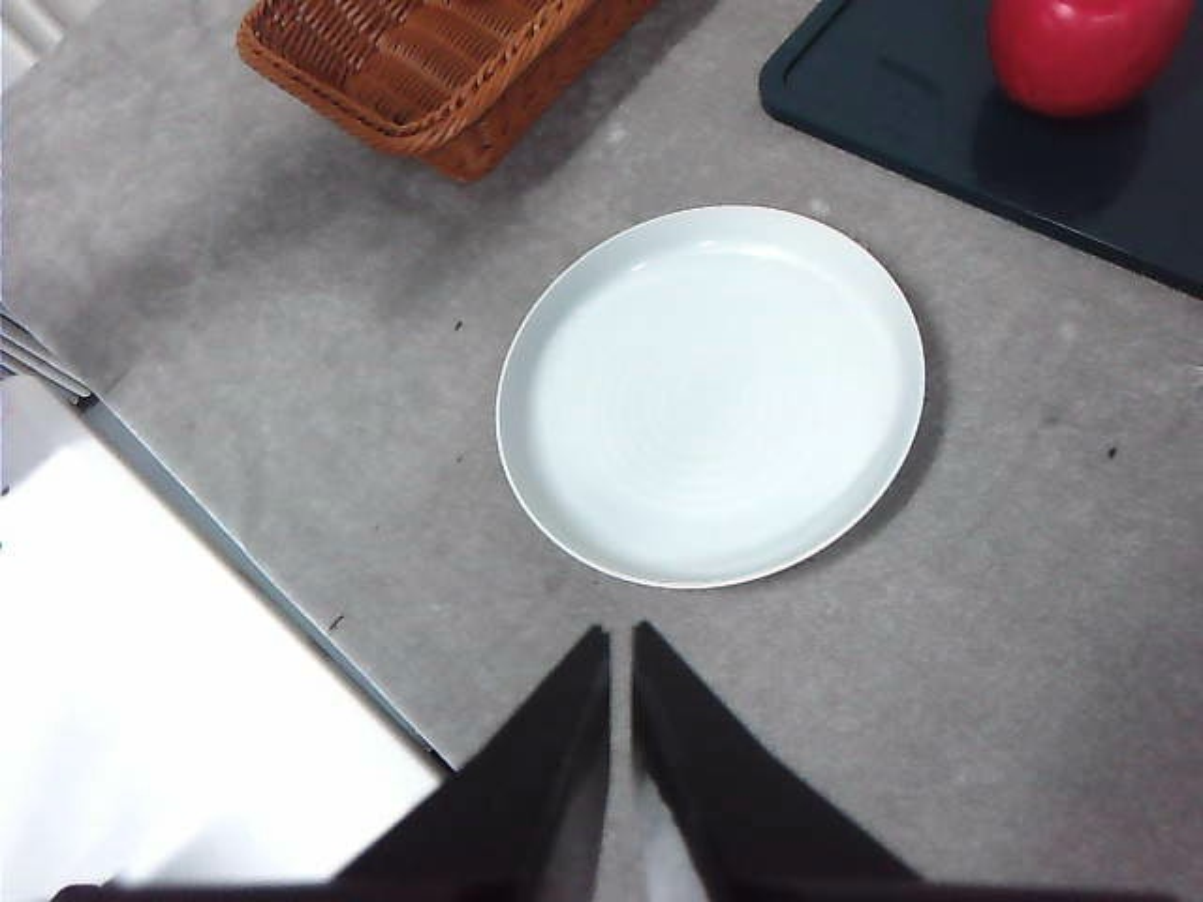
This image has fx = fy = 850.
Operator: Edge to edge, how wide is the white plate at (x=711, y=386) (centimetres)?
Robot: 18.4 cm.
